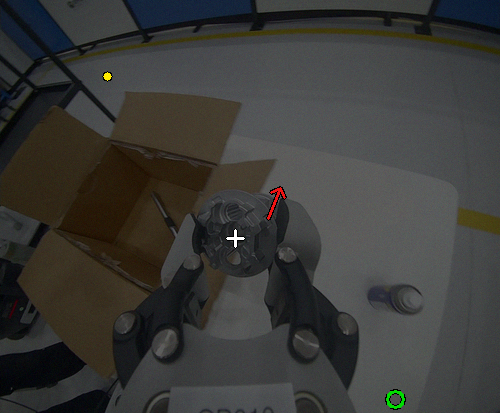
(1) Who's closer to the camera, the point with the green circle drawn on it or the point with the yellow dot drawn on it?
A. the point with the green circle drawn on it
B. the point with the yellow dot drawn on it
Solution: A
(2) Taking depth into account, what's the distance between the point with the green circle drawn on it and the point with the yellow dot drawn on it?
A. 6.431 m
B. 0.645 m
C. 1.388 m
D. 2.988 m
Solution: D
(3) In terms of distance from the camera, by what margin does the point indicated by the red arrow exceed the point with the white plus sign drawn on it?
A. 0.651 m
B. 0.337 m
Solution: B
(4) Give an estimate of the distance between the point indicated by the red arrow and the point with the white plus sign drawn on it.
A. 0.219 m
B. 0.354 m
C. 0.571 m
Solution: B
